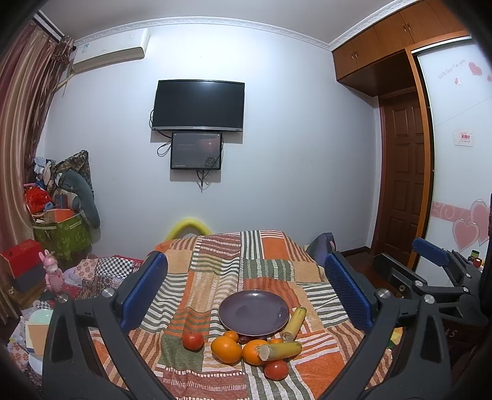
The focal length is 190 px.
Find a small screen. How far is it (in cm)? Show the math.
Pixel: (196, 150)
Opposite edges: (170, 150), (221, 151)
Apparent span = sqrt((221 - 170)**2 + (151 - 150)**2) = 51 px
True span ~ 38.2 cm
Distance from the camera = focal length * true span / apparent span = 190 * 38.2 / 51 = 142.3 cm
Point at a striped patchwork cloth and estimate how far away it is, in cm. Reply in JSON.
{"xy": [214, 277], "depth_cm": 61.5}
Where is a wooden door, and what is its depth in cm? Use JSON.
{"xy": [402, 178], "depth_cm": 152.4}
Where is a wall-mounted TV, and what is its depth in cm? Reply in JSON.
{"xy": [199, 106], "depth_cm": 129.6}
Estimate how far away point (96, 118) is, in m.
1.143
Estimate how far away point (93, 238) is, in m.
1.286
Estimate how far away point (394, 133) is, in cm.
156.9
